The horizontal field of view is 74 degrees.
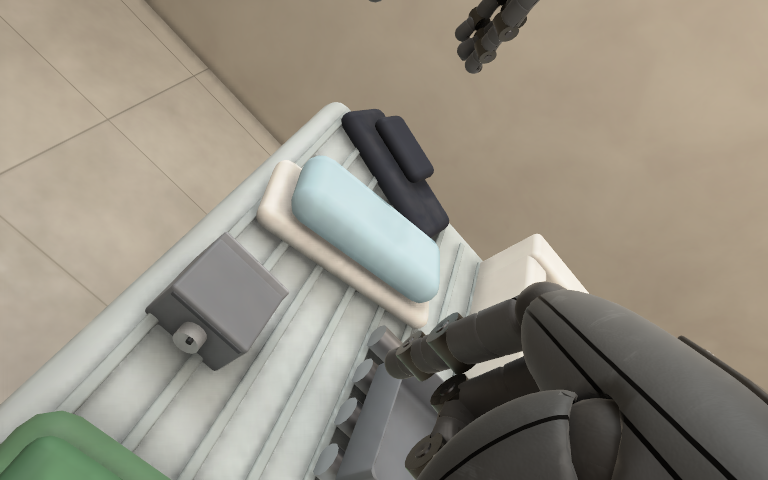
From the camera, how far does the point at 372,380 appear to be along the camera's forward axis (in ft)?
1.92

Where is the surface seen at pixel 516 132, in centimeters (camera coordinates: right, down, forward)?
(45.8, -37.1, 175.9)

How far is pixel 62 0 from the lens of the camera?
5.248 feet

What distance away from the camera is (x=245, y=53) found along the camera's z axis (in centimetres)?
187.5

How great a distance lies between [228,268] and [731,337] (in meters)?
2.13

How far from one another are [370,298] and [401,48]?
1243 mm

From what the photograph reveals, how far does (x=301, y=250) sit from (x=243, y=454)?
0.827ft

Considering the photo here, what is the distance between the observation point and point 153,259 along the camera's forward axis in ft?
4.62

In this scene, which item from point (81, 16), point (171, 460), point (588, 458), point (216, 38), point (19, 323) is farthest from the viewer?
point (216, 38)

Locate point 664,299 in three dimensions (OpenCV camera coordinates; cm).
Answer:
(107.9, 22.9, 195.7)

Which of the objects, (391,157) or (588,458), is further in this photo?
(391,157)

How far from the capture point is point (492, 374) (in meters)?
0.14

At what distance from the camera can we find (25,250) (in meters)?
1.18

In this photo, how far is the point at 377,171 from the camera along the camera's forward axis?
0.86 metres

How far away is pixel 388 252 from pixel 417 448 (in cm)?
52.6

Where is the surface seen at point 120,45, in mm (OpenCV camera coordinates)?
(-872, -644, 1685)

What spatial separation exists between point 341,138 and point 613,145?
3.892 feet

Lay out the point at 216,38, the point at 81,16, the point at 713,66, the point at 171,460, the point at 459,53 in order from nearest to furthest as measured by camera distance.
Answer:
the point at 459,53, the point at 171,460, the point at 713,66, the point at 81,16, the point at 216,38

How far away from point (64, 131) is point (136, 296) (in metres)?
1.17

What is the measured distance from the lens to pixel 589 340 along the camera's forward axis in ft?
0.29

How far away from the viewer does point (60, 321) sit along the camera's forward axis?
1.17m

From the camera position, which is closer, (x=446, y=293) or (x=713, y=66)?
(x=446, y=293)

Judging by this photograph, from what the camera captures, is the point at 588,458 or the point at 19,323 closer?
the point at 588,458
